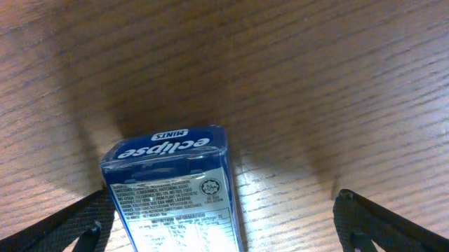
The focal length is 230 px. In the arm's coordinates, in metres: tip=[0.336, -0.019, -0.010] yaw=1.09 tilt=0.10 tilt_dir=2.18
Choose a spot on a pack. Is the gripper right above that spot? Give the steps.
Pack: at (167, 176)
Going straight down, the gripper lands at: (221, 208)
Offset right in the image ≈ -0.017 m
Offset up in the image ≈ 0.026 m
Image right, in the arm's axes = (cos(yaw), sin(yaw)) = (cos(1.09), sin(1.09)) = (0.462, 0.887)
Image up, in the arm's axes = (-sin(yaw), cos(yaw)) = (-0.887, 0.462)
Move = offset right × image right + offset up × image up = -0.017 × (0.462, 0.887) + 0.026 × (-0.887, 0.462) = (-0.031, -0.003) m
Goal = tip + move = (0.336, -0.019) + (-0.031, -0.003) = (0.305, -0.022) m
Length of the move = √((-0.031)² + (-0.003)²) = 0.031 m
Lined up (within 0.02 m)? 0.031 ≥ 0.02, so no
